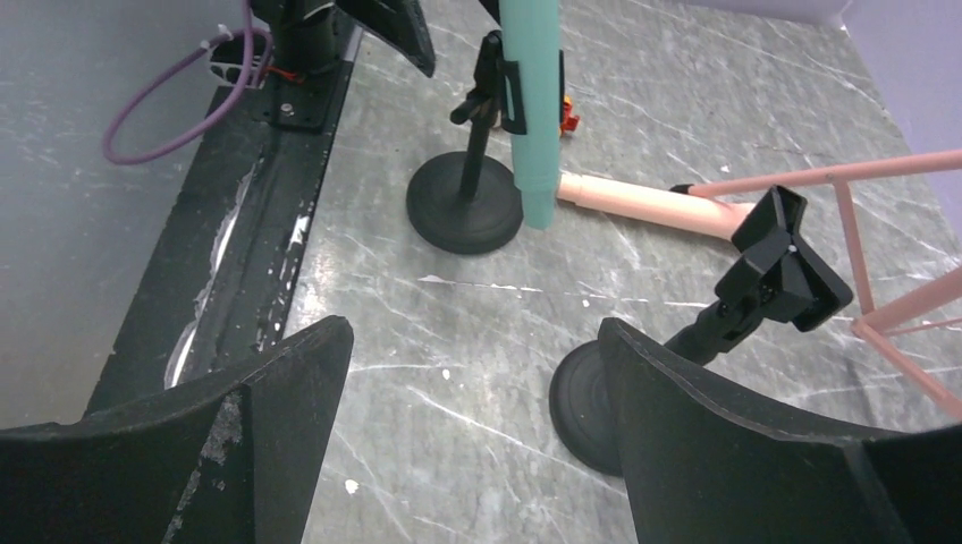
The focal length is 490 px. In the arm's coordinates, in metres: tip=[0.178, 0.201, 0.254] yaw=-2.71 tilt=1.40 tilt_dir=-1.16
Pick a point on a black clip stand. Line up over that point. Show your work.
Black clip stand: pixel (779, 286)
Spot straight below the gripper: (435, 465)
Error right in the image ≈ 0.135 m
Error up in the image ≈ 0.041 m
Image right, in the arm's axes = (cos(yaw), sin(yaw)) = (cos(-2.71), sin(-2.71)) = (-0.908, -0.418)
Image up, in the arm's axes = (-sin(yaw), cos(yaw)) = (0.418, -0.908)
Move = error right * image right + error up * image up = 0.135 * (-0.908, -0.418) + 0.041 * (0.418, -0.908) = (-0.105, -0.094) m
Target = tip + move = (0.178, 0.201) + (-0.105, -0.094) = (0.073, 0.107) m
Length of the move = sqrt((-0.105)^2 + (-0.094)^2) = 0.141 m
Lined up before the move (within 0.02 m)? 0.141 >= 0.02, so no
